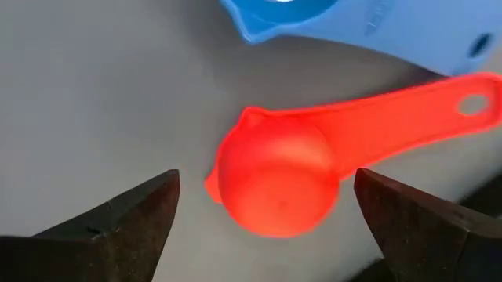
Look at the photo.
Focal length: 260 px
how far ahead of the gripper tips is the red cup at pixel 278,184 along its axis 0.006 m
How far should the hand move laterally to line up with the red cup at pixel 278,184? right 0.002 m
